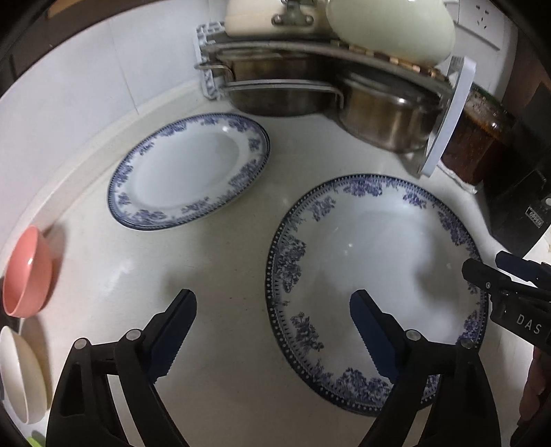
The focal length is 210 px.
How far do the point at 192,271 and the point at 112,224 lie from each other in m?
0.130

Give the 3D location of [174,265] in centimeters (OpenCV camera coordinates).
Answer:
(-8.6, 3.5, 16.3)

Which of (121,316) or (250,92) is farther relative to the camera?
(250,92)

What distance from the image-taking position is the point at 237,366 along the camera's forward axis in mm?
118

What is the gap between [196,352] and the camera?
123mm

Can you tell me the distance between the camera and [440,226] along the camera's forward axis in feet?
0.545

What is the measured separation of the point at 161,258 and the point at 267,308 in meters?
0.105

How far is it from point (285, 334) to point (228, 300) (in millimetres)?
50

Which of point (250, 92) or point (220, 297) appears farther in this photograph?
point (250, 92)

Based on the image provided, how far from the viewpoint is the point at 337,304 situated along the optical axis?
5.51 inches

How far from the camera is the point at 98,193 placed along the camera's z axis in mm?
226

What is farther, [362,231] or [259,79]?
[259,79]

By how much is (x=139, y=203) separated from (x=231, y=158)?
0.390ft

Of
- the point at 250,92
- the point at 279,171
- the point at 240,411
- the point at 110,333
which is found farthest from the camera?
the point at 250,92

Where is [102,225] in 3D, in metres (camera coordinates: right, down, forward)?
(-0.207, 0.000, 0.192)

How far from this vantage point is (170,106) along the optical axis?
29.7 cm

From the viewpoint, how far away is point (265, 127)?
28.0 centimetres

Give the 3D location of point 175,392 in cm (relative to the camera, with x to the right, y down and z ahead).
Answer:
(-7.2, 12.0, 10.3)

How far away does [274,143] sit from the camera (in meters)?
0.253

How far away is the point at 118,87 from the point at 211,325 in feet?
1.154

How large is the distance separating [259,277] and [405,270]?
12.3 cm

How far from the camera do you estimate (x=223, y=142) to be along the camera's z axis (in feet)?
0.852

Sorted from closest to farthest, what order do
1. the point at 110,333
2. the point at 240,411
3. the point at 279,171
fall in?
the point at 240,411
the point at 110,333
the point at 279,171
